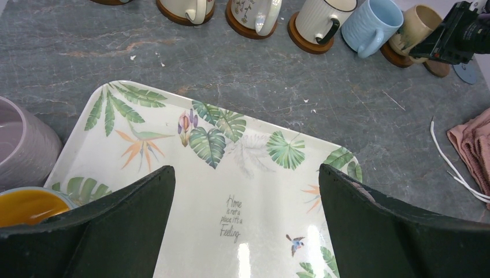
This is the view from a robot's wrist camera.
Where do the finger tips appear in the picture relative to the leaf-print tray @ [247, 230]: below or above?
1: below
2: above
2
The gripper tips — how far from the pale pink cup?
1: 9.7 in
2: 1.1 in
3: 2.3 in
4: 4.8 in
1
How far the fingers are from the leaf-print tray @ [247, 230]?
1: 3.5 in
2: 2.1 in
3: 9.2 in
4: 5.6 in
3
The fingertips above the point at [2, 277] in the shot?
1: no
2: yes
2
